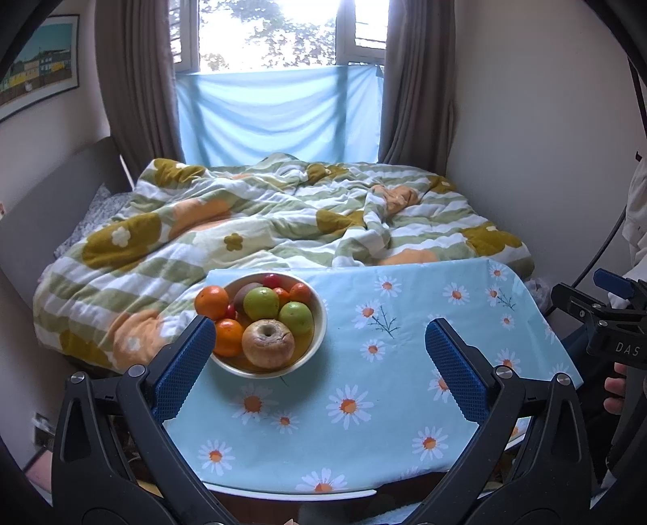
- est. distance the white fruit bowl at column 320, row 323 to pixel column 417, row 162: 149.1 cm
- camera depth of the white fruit bowl at column 320, row 323: 37.0 cm
- camera-nearest of pixel column 318, row 329 and pixel column 417, row 162: pixel column 318, row 329
- closer to viewer pixel column 337, row 238 vs pixel column 182, row 431: pixel column 182, row 431
- measured depth of pixel column 473, row 83: 96.4 cm
